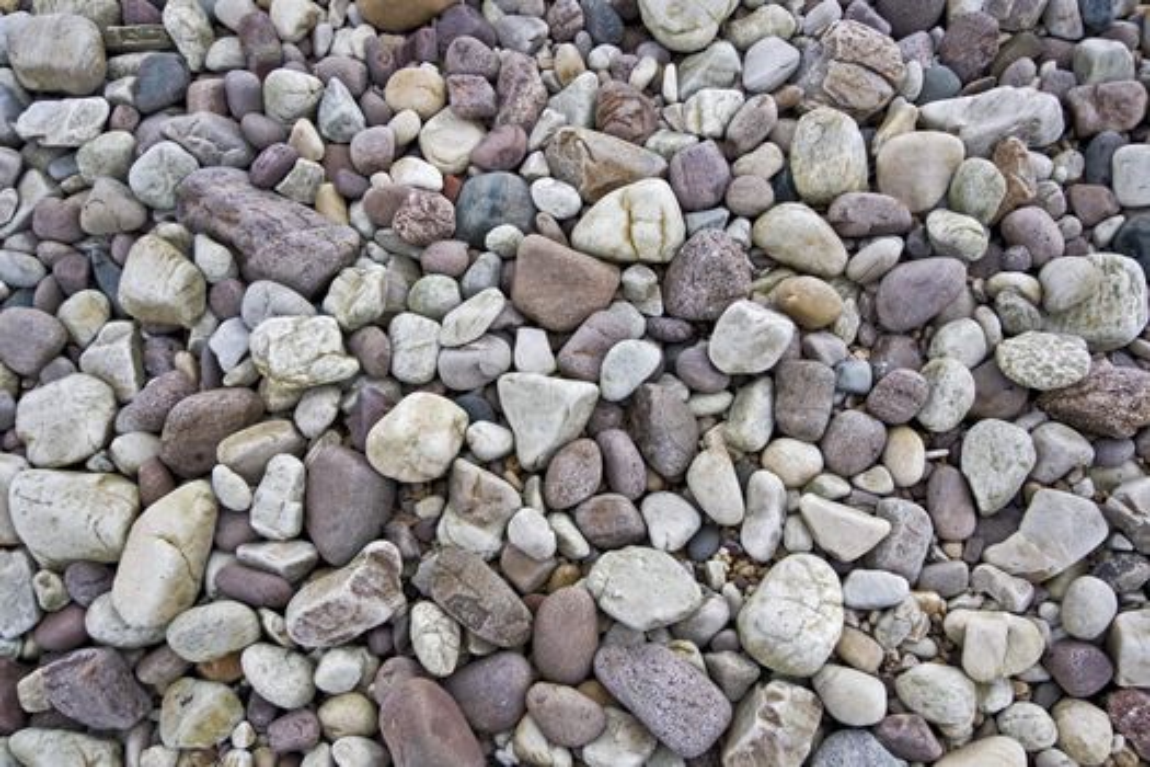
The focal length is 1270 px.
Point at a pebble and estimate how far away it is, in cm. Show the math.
Position in the image: (664, 695)
Endpoints: (601, 649), (719, 735)
Size in the image = √((719 - 601)² + (735 - 649)²) = 146 px
True size ≈ 9.4 cm
Distance from the camera = focal length × true size / size in the image = 1270 × 9.4 / 146 = 81.8 cm
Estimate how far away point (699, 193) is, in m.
0.946
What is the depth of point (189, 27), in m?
1.016
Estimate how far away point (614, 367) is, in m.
0.892
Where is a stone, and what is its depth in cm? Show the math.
Position in the image: (266, 231)
Endpoints: (180, 187), (345, 266)
Size in the image = √((345 - 180)² + (266 - 187)²) = 183 px
True size ≈ 13.4 cm
Distance from the camera = focal length × true size / size in the image = 1270 × 13.4 / 183 = 93.0 cm
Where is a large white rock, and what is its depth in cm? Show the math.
Position in the image: (165, 557)
Endpoints: (132, 625), (202, 481)
Size in the image = √((202 - 132)² + (625 - 481)²) = 160 px
True size ≈ 10.9 cm
Distance from the camera = focal length × true size / size in the image = 1270 × 10.9 / 160 = 86.5 cm
